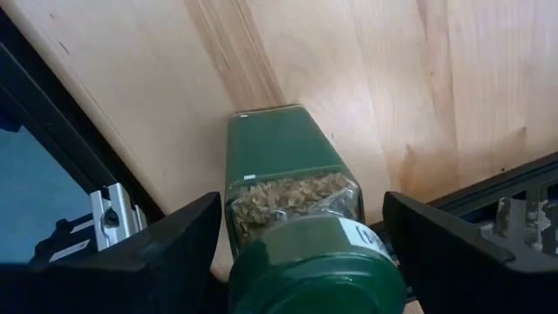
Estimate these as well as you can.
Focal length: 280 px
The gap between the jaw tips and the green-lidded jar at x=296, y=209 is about 0.03 meters.
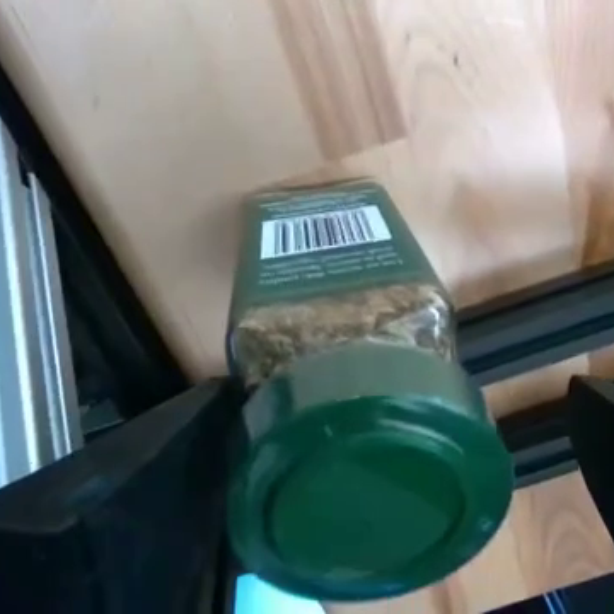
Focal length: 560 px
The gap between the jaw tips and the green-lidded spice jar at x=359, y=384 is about 0.03 meters.
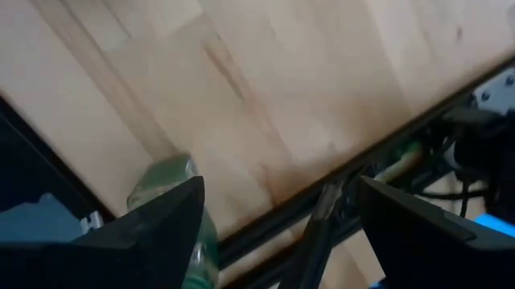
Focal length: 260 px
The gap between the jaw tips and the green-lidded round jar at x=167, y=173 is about 0.14 meters.
